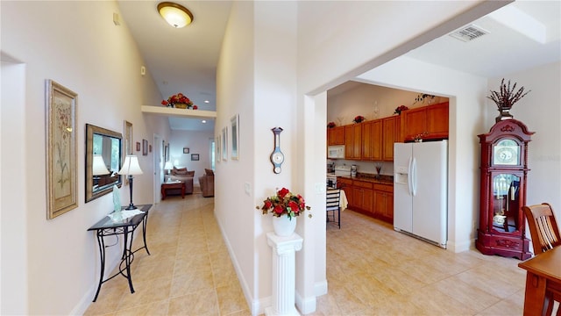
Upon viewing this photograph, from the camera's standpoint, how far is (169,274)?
2559mm

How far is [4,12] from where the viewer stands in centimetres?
116

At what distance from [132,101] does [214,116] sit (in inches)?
64.6

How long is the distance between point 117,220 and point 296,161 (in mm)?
2011

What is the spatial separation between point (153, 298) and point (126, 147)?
90.8 inches

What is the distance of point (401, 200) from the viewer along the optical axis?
12.9ft

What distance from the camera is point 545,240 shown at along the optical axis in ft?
5.43

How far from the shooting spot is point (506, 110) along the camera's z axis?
3.02 meters

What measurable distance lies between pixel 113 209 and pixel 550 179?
5861mm

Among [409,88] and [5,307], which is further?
[409,88]

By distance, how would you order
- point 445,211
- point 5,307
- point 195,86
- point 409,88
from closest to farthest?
1. point 5,307
2. point 409,88
3. point 445,211
4. point 195,86

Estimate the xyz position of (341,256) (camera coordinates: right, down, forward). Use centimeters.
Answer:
(87, 141, 302)

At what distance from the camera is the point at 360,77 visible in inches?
86.2

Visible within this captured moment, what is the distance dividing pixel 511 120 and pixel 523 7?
151 centimetres

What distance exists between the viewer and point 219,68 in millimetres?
4422

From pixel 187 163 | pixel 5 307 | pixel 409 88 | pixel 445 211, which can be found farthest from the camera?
pixel 187 163

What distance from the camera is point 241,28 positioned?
7.88 feet

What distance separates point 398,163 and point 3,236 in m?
4.70

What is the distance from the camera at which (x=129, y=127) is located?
137 inches

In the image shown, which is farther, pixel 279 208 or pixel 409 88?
pixel 409 88

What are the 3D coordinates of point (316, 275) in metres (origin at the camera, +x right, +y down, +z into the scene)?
(0.37, 1.22, 2.20)

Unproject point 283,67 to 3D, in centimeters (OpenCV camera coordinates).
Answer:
(3, -86, 200)

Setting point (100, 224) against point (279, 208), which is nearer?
point (279, 208)
